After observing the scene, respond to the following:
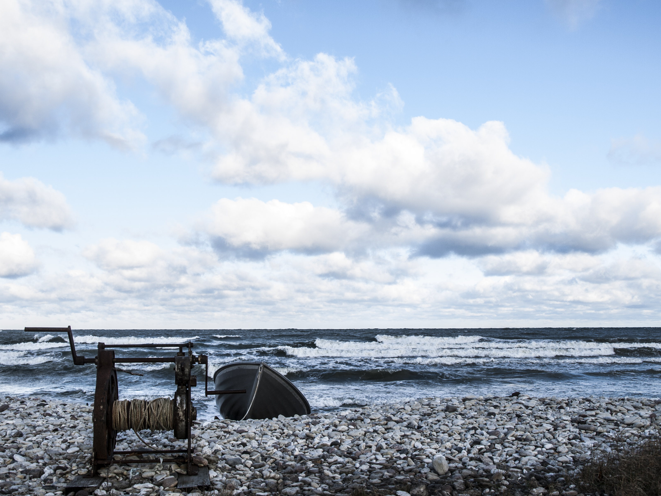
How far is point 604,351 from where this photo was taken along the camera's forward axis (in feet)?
130

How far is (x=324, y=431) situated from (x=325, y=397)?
6.81 metres

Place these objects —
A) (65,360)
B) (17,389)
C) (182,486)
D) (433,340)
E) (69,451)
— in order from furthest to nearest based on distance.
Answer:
(433,340) > (65,360) > (17,389) > (69,451) > (182,486)

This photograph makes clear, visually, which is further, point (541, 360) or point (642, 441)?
point (541, 360)

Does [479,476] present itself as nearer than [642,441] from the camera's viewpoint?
Yes

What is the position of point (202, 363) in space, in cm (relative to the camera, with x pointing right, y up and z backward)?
(-197, -178, -723)

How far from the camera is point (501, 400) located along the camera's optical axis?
13454mm

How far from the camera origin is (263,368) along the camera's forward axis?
1319cm

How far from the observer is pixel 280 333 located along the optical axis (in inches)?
2920

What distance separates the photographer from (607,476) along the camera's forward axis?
676 cm

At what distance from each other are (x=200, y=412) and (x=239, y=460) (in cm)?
620

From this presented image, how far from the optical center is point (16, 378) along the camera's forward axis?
70.5ft

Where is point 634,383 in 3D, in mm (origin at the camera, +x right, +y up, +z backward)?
(12758, -5704, -20307)

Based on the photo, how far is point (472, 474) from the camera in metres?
7.47

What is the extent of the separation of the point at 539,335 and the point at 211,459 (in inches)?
2638

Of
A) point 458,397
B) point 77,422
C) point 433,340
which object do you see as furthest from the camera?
point 433,340

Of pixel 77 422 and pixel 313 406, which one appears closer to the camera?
pixel 77 422

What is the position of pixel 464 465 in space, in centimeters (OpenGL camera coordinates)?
(220, -358, -791)

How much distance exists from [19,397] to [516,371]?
21.1 meters

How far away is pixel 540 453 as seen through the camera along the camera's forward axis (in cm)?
844

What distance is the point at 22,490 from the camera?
259 inches

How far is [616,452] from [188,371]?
274 inches

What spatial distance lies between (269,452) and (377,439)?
218cm
